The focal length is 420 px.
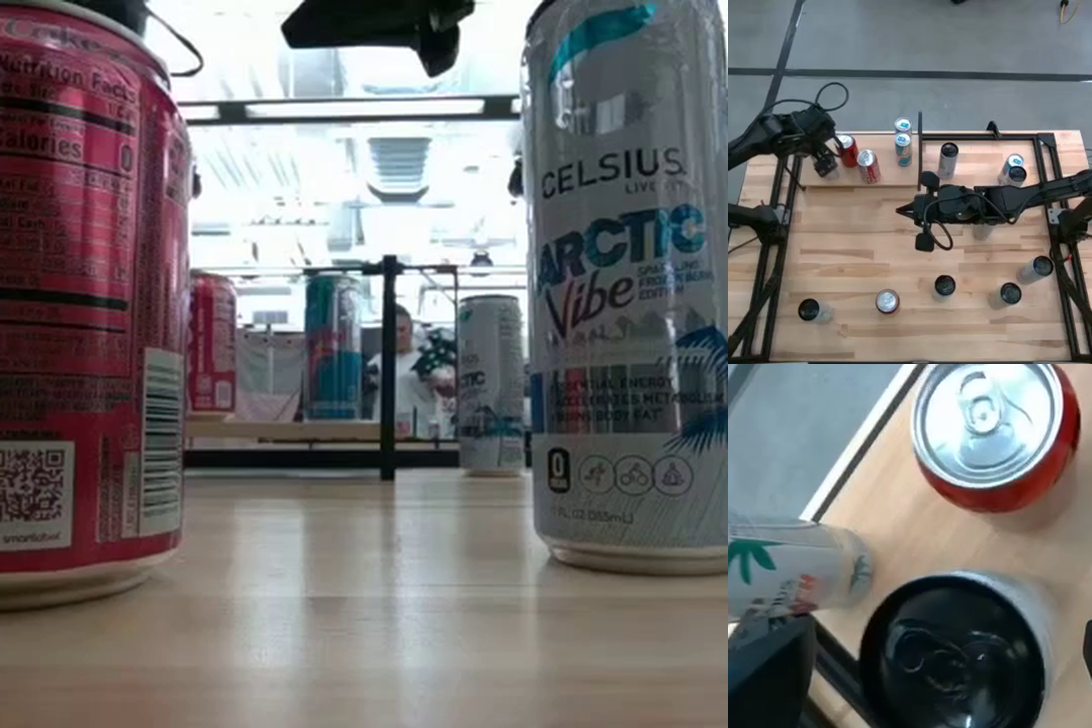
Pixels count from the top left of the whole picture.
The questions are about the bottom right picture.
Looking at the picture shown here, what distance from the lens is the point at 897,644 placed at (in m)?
0.125

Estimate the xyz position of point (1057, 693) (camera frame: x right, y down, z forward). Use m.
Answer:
(0.104, 0.104, 0.289)

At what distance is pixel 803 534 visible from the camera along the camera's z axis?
0.224m

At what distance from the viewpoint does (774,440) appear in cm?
144.0

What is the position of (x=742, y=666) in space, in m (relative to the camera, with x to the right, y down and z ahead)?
(-0.030, 0.022, 0.075)

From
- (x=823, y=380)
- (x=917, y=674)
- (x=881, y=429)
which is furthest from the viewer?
(x=823, y=380)

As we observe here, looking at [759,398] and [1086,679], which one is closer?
[1086,679]

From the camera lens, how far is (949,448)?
153 mm

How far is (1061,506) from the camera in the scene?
0.254 metres

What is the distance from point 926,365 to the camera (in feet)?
0.952

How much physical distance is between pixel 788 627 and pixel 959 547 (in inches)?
7.46

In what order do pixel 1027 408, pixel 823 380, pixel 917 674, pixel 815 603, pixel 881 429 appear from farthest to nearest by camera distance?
pixel 823 380 > pixel 881 429 > pixel 815 603 > pixel 1027 408 > pixel 917 674

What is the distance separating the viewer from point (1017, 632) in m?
0.115

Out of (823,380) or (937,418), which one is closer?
(937,418)

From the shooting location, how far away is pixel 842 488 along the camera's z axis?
0.310m

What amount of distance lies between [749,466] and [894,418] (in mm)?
1309

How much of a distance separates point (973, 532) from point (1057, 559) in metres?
0.055

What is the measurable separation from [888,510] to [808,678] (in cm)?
20.4

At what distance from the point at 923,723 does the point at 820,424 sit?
1.361 meters

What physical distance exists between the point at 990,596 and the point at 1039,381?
7.8 cm

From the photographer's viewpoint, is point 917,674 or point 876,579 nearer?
point 917,674

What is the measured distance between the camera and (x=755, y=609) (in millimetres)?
195

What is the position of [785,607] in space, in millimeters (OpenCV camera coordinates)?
(-64, 32, 217)
